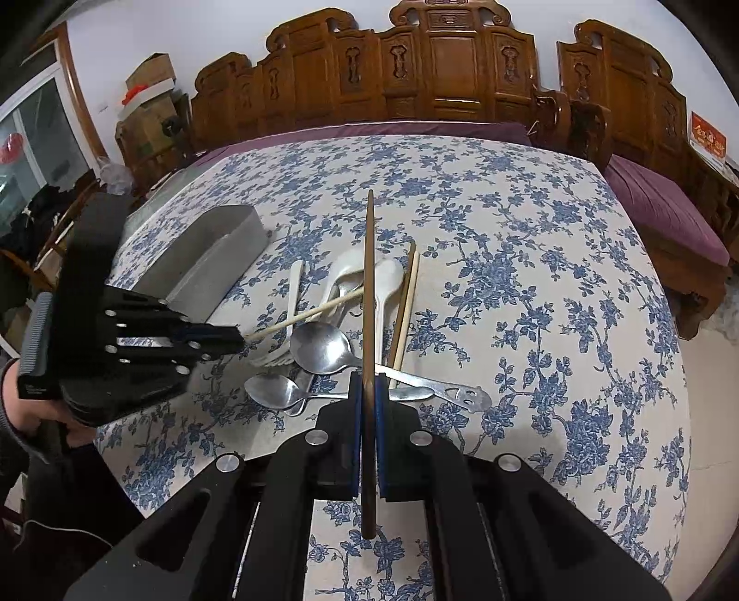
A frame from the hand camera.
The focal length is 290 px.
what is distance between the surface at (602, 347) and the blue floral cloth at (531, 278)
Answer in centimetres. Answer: 10 centimetres.
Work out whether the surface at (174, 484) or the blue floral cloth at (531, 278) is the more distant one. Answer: The blue floral cloth at (531, 278).
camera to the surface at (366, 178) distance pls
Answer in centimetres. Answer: 44 centimetres.
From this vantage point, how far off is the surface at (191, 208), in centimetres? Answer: 54 centimetres.
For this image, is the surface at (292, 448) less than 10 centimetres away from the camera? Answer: Yes.
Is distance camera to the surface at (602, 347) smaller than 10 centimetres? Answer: No.
